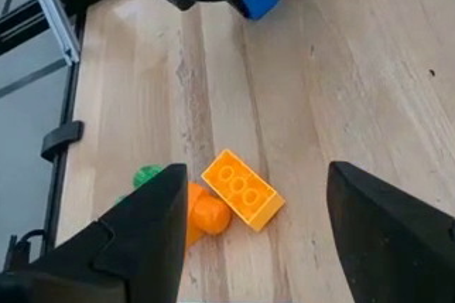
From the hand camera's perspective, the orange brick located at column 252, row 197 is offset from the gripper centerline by 14 centimetres down.
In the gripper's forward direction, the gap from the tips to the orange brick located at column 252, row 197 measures 21 centimetres.
